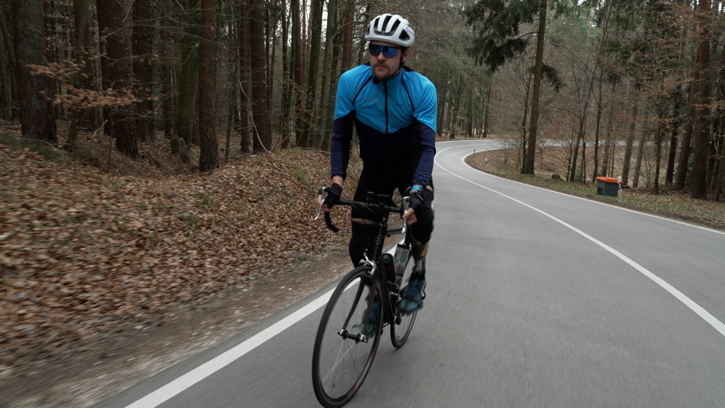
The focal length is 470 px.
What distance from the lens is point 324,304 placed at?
4.98m

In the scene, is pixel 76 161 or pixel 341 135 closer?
pixel 341 135

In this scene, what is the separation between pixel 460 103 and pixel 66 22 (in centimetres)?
5322

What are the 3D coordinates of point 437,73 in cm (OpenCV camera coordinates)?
(485, -852, 3083)

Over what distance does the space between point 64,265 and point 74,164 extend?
5233 mm

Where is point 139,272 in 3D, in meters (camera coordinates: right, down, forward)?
(-2.82, 0.87, 5.98)

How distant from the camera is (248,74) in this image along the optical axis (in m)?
15.3

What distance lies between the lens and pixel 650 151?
36594mm

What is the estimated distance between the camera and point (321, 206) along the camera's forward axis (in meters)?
3.08

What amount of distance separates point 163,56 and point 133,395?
50.8 feet

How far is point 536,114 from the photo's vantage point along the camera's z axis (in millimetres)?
27938

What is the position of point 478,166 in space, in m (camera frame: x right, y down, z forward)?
(10.06, -3.28, 41.19)

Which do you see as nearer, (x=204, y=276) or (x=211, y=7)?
(x=204, y=276)

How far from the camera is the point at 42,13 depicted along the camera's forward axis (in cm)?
906

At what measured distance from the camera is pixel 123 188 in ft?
27.9

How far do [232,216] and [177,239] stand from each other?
5.50ft

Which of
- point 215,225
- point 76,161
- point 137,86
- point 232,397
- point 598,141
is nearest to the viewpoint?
point 232,397

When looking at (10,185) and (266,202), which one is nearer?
(10,185)

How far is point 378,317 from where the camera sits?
323 cm

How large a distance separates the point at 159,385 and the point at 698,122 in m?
23.0

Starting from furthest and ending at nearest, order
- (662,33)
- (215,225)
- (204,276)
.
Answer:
(662,33) > (215,225) > (204,276)

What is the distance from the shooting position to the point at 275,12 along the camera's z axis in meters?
24.4

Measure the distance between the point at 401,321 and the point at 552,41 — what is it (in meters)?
36.1
